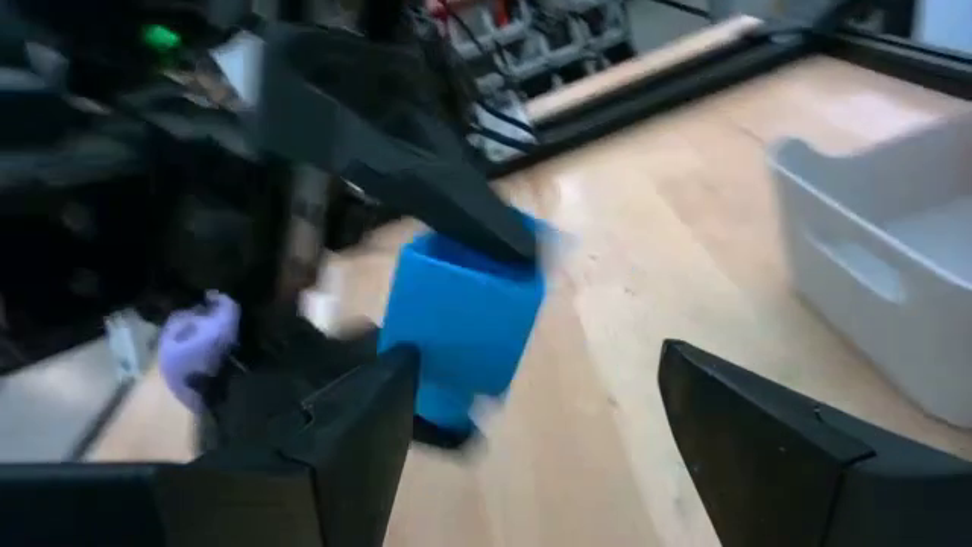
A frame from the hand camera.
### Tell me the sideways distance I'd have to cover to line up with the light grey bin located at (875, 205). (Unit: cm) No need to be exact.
Probably 20 centimeters to the right.

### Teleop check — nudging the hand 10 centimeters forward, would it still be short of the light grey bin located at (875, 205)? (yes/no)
Yes.

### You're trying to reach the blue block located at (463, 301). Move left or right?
Left, as far as I can tell.

